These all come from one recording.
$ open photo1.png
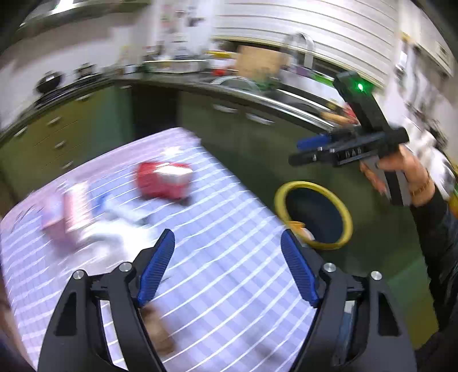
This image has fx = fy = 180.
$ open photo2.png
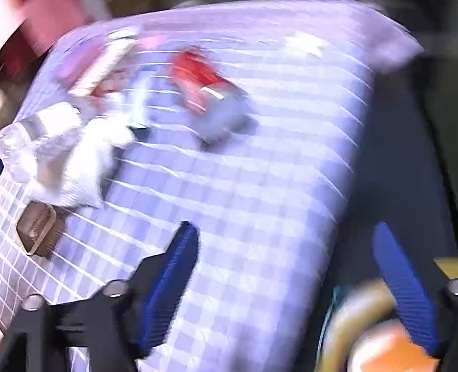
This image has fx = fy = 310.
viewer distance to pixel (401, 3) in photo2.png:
95.6 centimeters
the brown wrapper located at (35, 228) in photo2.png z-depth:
33.4 centimeters
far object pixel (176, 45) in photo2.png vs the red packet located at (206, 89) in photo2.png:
pixel (176, 45) in photo2.png
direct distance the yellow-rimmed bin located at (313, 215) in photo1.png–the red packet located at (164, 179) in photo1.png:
47.5 centimeters
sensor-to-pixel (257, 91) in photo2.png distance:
35.3 centimeters
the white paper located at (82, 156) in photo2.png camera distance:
32.0 centimeters
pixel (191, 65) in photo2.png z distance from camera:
30.9 centimeters
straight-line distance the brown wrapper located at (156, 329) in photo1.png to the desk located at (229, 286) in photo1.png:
12.6 centimeters
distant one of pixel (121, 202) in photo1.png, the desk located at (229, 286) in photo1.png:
pixel (121, 202) in photo1.png
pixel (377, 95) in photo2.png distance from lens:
112.0 centimeters
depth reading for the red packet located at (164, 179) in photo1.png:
29.0 centimeters
